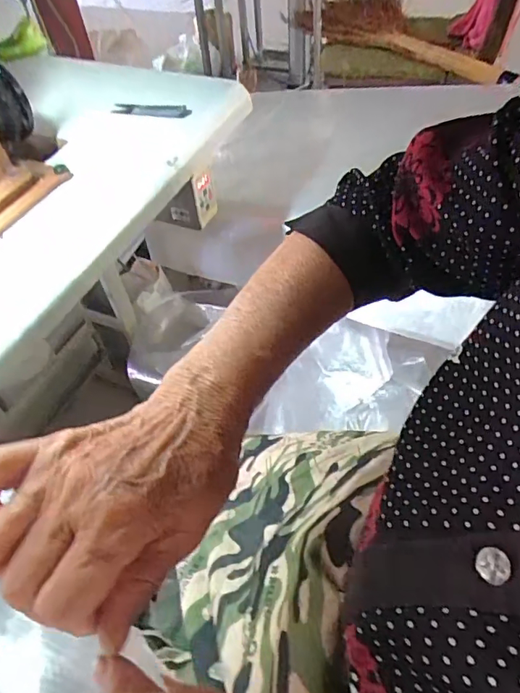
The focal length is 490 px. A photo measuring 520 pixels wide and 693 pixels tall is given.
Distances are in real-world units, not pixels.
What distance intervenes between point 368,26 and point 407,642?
159.1 centimetres

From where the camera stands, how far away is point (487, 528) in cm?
19.9

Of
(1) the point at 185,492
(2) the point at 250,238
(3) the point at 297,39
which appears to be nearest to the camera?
(1) the point at 185,492

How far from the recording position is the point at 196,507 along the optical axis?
0.750 feet

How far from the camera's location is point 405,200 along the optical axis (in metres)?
0.295

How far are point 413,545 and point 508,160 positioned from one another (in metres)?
0.189

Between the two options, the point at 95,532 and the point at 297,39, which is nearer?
the point at 95,532

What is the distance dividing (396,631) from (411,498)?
0.063m

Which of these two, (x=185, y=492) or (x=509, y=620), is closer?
(x=509, y=620)

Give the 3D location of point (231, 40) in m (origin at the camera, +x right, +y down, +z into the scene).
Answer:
(-0.139, -1.483, 2.397)

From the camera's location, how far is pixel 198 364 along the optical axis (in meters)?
0.272

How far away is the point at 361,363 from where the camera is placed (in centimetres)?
87.0

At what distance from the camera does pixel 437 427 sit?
26.2 centimetres

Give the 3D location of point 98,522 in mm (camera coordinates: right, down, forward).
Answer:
(-65, 71, 199)

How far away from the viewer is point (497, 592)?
0.180 metres

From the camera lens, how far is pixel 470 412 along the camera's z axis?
0.251 m

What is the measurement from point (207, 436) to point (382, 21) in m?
1.514

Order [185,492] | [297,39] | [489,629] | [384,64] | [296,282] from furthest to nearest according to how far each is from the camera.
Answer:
[297,39]
[384,64]
[296,282]
[185,492]
[489,629]

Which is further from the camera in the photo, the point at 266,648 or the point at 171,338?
the point at 171,338

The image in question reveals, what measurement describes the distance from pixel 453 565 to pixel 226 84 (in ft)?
2.107

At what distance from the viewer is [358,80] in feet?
4.373

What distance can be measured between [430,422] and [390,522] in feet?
0.204

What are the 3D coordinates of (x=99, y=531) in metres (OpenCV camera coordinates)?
(-0.064, 0.074, 0.197)
